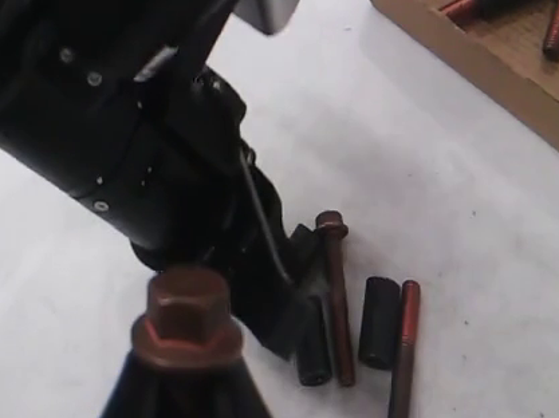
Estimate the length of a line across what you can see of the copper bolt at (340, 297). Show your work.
Physical size ≈ 8.6 cm
Edge pixels: (330, 212), (352, 385)
Apparent size = √((352 - 330)² + (385 - 212)²) = 174 px
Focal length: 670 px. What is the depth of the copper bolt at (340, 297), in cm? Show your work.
Distance = focal length × physical size / apparent size = 670 × 8.6 / 174 = 33.1 cm
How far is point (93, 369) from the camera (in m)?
0.37
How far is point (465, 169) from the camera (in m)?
0.34
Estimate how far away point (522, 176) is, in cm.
33.1
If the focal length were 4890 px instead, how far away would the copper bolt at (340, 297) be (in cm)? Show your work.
Distance = focal length × physical size / apparent size = 4890 × 8.6 / 174 = 241.7 cm
